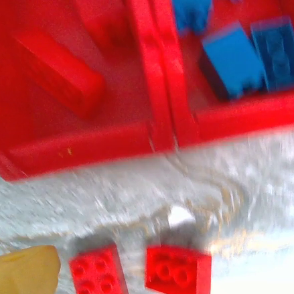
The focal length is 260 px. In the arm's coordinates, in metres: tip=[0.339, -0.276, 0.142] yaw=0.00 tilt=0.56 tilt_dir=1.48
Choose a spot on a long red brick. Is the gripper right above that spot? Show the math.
Long red brick: pixel (99, 288)
Spot straight below the gripper: (180, 221)
Offset right in the picture ≈ -0.059 m
Offset up in the picture ≈ -0.046 m
Picture right, in the arm's axes = (cos(yaw), sin(yaw)) = (cos(0.00), sin(0.00)) = (1.000, 0.000)
Picture up, in the arm's axes = (-sin(yaw), cos(yaw)) = (0.000, 1.000)
Move = offset right × picture right + offset up × picture up = -0.059 × (1.000, 0.000) + (-0.046) × (0.000, 1.000) = (-0.059, -0.046) m
Goal = tip + move = (0.339, -0.276) + (-0.059, -0.046) = (0.280, -0.322) m
Distance to move = √((-0.059)² + (-0.046)²) = 0.075 m
Lined up (within 0.02 m)? 0.075 ≥ 0.02, so no
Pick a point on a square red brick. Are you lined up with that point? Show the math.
Square red brick: pixel (178, 273)
Spot straight below the gripper: (180, 221)
Offset right in the picture ≈ -0.002 m
Offset up in the picture ≈ -0.035 m
Picture right, in the arm's axes = (cos(yaw), sin(yaw)) = (cos(0.00), sin(0.00)) = (1.000, 0.000)
Picture up, in the arm's axes = (-sin(yaw), cos(yaw)) = (0.000, 1.000)
Move = offset right × picture right + offset up × picture up = -0.002 × (1.000, 0.000) + (-0.035) × (0.000, 1.000) = (-0.002, -0.035) m
Goal = tip + move = (0.339, -0.276) + (-0.002, -0.035) = (0.337, -0.311) m
Distance to move = √((-0.002)² + (-0.035)²) = 0.035 m
Lined up (within 0.02 m)? 0.035 ≥ 0.02, so no
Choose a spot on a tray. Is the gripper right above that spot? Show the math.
Tray: pixel (88, 143)
Spot straight below the gripper: (180, 221)
Offset right in the picture ≈ -0.061 m
Offset up in the picture ≈ 0.055 m
Picture right, in the arm's axes = (cos(yaw), sin(yaw)) = (cos(0.00), sin(0.00)) = (1.000, 0.000)
Picture up, in the arm's axes = (-sin(yaw), cos(yaw)) = (0.000, 1.000)
Move = offset right × picture right + offset up × picture up = -0.061 × (1.000, 0.000) + 0.055 × (0.000, 1.000) = (-0.061, 0.055) m
Goal = tip + move = (0.339, -0.276) + (-0.061, 0.055) = (0.278, -0.221) m
Distance to move = √((-0.061)² + 0.055²) = 0.082 m
Lined up (within 0.02 m)? 0.082 ≥ 0.02, so no
